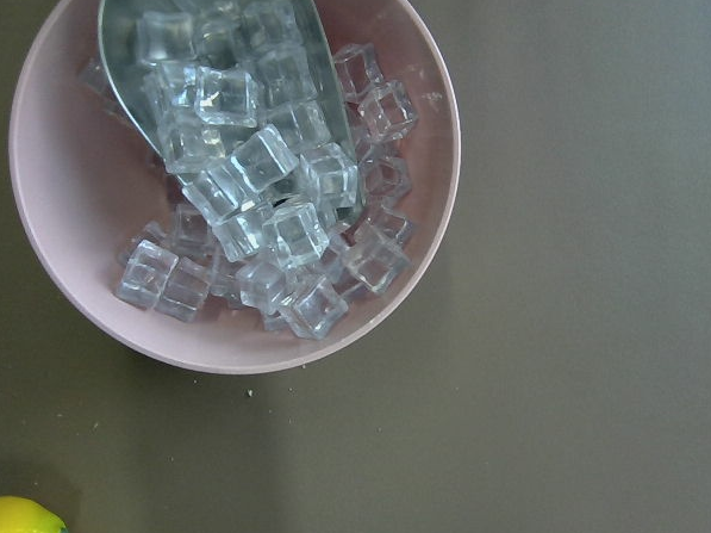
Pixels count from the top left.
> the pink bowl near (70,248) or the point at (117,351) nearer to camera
The pink bowl near (70,248).
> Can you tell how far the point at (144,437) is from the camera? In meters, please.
0.346 meters.
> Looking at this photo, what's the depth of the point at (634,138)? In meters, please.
0.342 meters.
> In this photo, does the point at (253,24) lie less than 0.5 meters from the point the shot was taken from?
Yep.
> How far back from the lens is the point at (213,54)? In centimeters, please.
26.0 centimeters.
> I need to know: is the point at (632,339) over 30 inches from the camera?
Nope.
